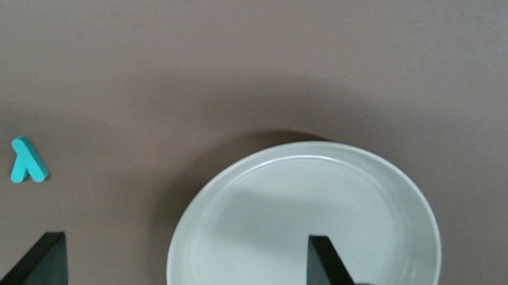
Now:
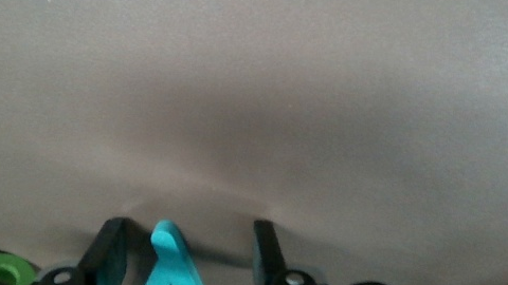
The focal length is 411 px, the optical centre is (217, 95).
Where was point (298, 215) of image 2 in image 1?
[88, 124]
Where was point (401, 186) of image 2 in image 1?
[138, 103]
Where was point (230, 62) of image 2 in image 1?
[40, 46]
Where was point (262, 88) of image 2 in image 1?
[58, 58]
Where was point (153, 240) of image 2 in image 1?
[11, 142]
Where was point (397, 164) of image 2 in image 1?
[133, 91]
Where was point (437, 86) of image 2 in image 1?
[145, 50]
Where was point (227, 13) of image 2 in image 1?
[34, 21]
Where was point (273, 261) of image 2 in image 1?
on the gripper
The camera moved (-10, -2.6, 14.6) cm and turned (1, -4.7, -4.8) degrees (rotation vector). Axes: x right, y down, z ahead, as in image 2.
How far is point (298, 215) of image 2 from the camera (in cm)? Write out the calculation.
In image 1: (88, 124)
Lens distortion: small
Corrected for the turn = (88, 124) rotated by (-1, 4.7, 4.8) degrees = (122, 121)
Parallax in x = 122 - 298 = -176 px
Pixels from centre = 122 - 217 = -95 px
Depth = (focal length × move right - pixels from centre × move ahead) / parallax = (411 × (-10) - (-95) × 14.6) / (-176) = (-4110 - (-1387)) / (-176) = -2723 / (-176) = 15.5 cm
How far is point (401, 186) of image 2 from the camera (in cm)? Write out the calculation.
In image 1: (138, 103)
Lens distortion: small
Corrected for the turn = (138, 103) rotated by (-1, 4.7, 4.8) degrees = (172, 105)
Parallax in x = 172 - 401 = -229 px
Pixels from centre = 172 - 217 = -45 px
Depth = (focal length × move right - pixels from centre × move ahead) / parallax = (411 × (-10) - (-45) × 14.6) / (-229) = (-4110 - (-657)) / (-229) = -3453 / (-229) = 15.1 cm
